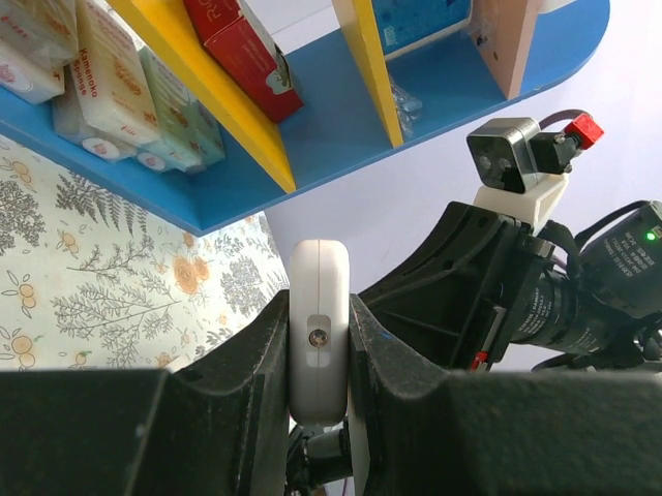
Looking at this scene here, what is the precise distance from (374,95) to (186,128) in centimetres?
20.1

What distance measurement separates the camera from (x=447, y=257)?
9.53 inches

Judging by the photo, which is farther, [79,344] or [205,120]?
[205,120]

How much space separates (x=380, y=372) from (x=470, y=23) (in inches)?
17.49

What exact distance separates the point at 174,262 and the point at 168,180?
10.0cm

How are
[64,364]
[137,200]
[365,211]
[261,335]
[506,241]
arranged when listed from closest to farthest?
[261,335] → [506,241] → [64,364] → [137,200] → [365,211]

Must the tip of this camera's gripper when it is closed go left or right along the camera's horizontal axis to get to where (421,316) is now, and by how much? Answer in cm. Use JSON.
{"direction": "right", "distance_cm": 6.0}

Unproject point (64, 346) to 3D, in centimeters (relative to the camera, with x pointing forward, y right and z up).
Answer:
(27.2, -17.5, -6.4)

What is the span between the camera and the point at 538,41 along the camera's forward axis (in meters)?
0.430

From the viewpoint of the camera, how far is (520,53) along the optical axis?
0.364 metres

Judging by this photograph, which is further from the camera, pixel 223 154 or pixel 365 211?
pixel 365 211

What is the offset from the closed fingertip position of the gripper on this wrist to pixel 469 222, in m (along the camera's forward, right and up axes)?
(0.098, 0.091, 0.036)

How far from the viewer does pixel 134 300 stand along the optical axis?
1.171ft

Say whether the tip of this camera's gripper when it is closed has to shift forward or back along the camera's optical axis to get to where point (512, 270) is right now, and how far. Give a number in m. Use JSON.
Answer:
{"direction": "forward", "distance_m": 0.089}

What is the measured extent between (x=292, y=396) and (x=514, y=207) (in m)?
0.210

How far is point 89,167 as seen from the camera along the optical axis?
0.346 meters

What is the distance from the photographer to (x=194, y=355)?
41.3 cm

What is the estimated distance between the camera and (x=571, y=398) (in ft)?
0.105

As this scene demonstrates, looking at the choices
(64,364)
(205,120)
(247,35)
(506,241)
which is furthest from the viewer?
(205,120)

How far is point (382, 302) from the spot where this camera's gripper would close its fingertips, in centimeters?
9.4

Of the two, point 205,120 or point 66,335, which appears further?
point 205,120

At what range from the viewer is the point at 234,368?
78mm

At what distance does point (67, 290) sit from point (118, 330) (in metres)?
0.052

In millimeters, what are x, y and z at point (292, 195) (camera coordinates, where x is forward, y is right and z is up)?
(487, -37, 67)

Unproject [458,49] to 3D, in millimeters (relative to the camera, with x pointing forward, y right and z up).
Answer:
(454, 154, 229)

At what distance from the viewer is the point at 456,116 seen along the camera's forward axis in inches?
17.40

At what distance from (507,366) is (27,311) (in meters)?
0.774
